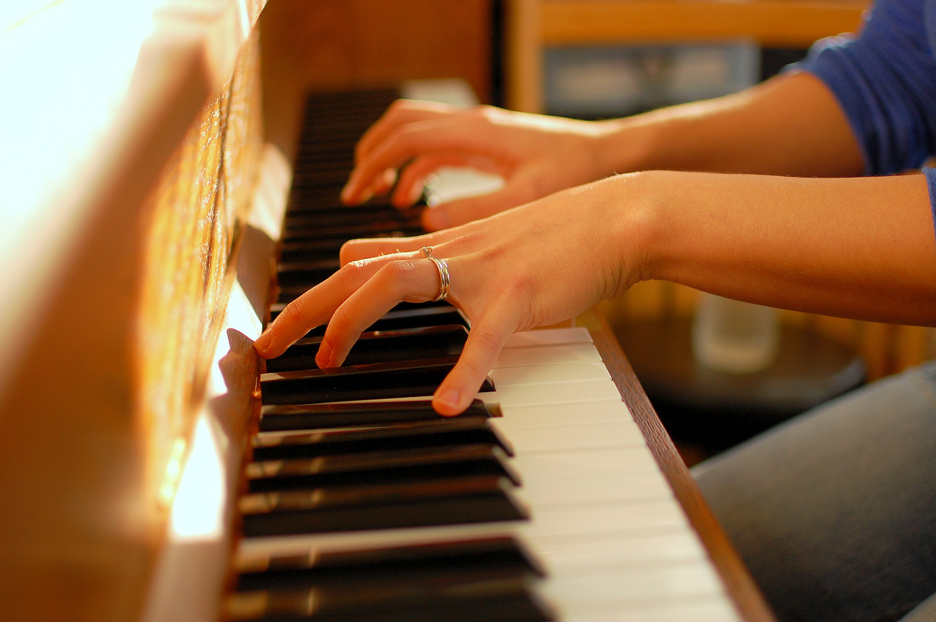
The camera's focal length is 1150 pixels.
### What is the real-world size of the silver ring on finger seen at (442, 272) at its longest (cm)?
I'd guess 2.1 cm.

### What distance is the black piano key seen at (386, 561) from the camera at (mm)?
Its depth is about 348 mm.

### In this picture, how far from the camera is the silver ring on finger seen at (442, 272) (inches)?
Somewhere near 17.4 in.

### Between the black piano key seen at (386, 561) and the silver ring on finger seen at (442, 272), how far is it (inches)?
It's about 5.2 in.

